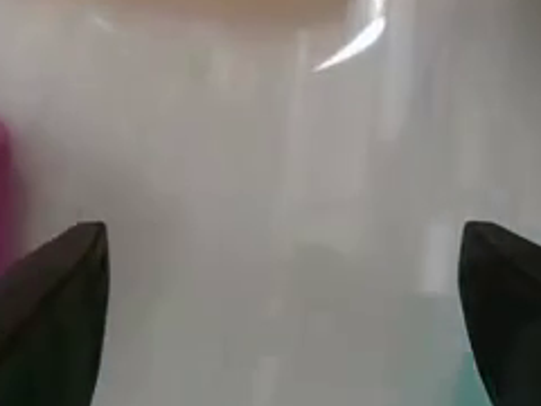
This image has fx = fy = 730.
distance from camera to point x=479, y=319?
approximately 102 millimeters
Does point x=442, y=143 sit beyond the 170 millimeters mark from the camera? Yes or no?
yes
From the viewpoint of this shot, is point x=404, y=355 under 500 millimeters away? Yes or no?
yes
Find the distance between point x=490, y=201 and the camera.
approximately 300 millimeters
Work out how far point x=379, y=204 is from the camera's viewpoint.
approximately 302 millimeters
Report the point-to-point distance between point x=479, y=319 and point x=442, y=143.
approximately 209 millimeters
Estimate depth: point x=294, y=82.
approximately 309 millimeters
